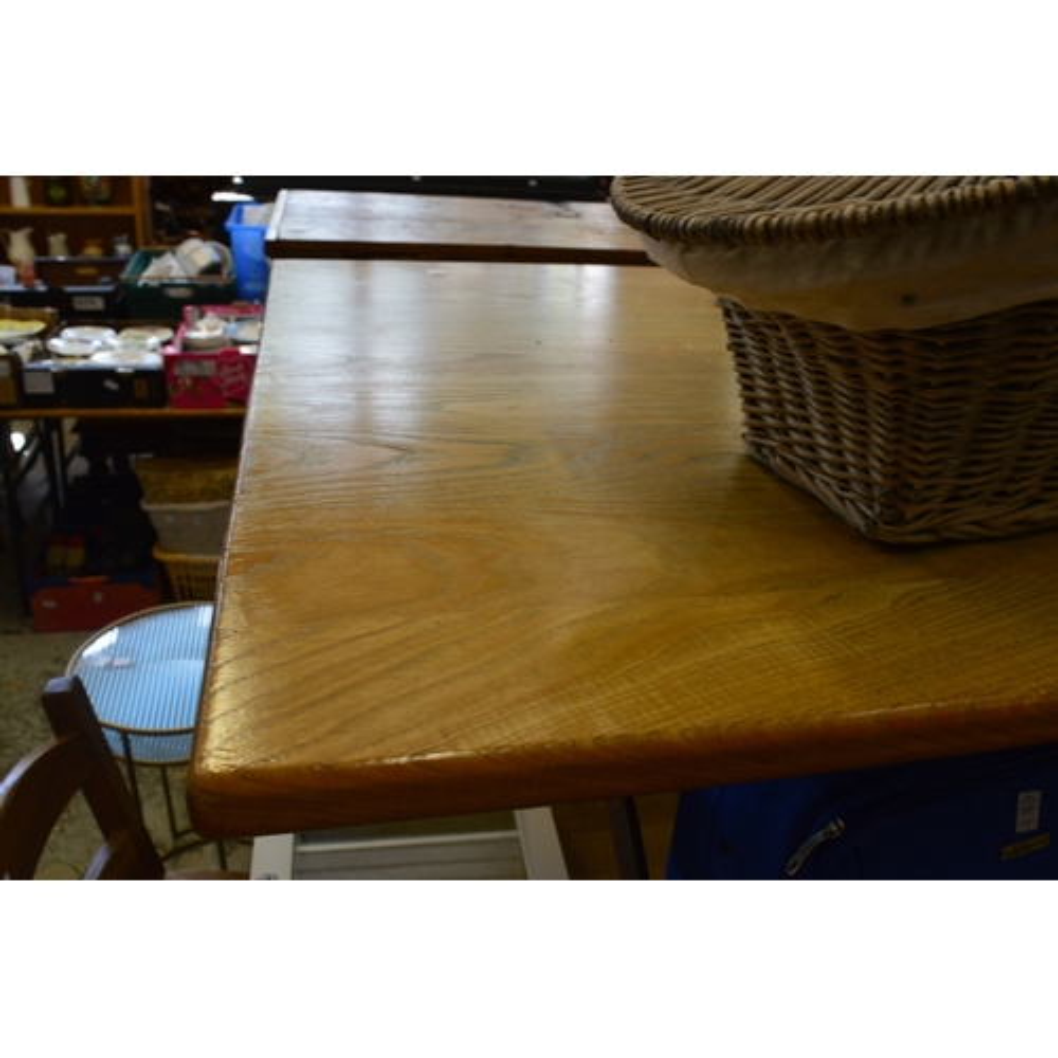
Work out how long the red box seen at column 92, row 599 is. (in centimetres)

35

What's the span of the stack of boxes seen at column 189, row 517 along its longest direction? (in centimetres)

37

